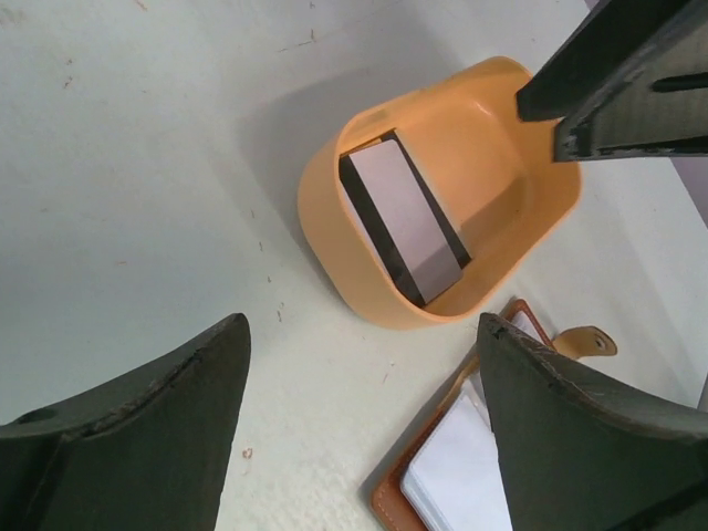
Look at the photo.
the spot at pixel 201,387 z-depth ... 10.6 centimeters
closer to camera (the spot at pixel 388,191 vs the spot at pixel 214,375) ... the spot at pixel 214,375
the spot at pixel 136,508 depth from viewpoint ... 7.8 centimeters
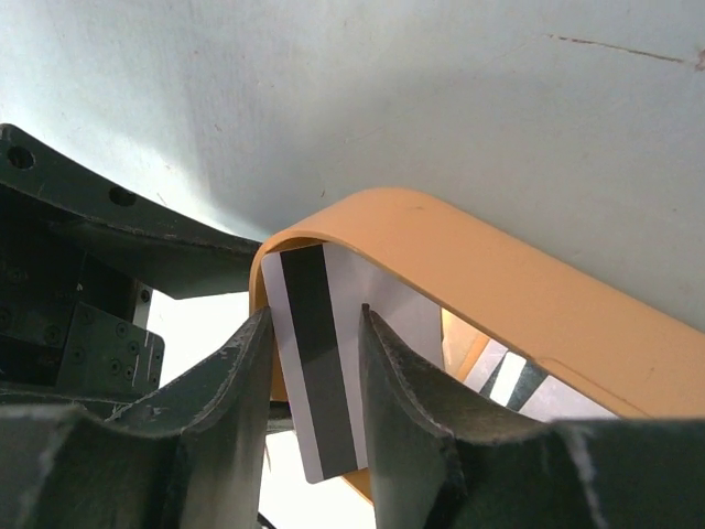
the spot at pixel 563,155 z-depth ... 11.8 centimeters
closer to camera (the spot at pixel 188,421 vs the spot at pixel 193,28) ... the spot at pixel 188,421
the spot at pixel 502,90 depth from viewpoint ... 11.9 centimeters
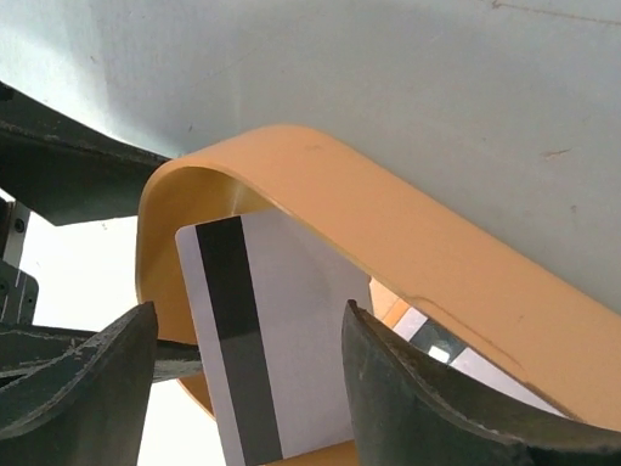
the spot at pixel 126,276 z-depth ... 27.1 centimeters
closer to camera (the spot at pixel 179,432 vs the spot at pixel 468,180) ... the spot at pixel 468,180
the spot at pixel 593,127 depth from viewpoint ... 11.8 centimeters
